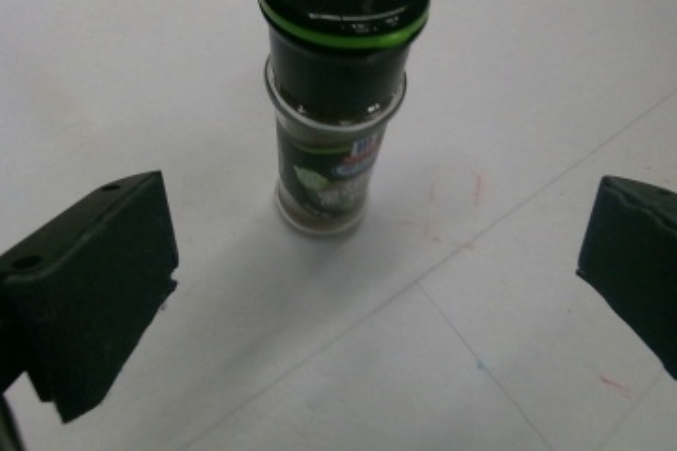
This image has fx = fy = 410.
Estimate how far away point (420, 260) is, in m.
0.182
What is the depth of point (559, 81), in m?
0.245
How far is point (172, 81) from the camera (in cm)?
21.0
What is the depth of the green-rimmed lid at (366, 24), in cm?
9.5
